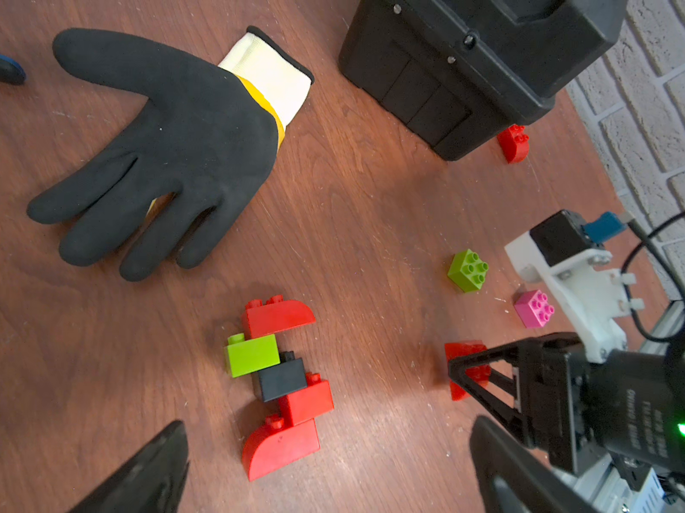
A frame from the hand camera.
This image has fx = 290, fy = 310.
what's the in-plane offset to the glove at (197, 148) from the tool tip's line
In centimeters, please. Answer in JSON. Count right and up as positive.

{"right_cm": -10.6, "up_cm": 6.2}

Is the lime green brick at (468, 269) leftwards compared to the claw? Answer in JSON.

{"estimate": false}

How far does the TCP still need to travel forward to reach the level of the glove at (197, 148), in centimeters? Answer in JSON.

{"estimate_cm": 17.9}

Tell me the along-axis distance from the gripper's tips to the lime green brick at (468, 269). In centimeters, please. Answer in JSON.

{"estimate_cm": 20.8}

